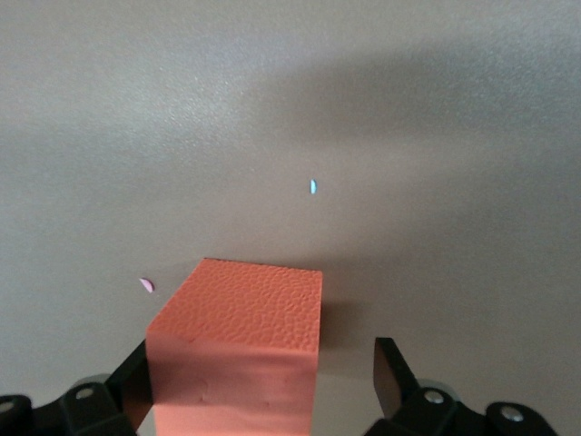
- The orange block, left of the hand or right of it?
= left
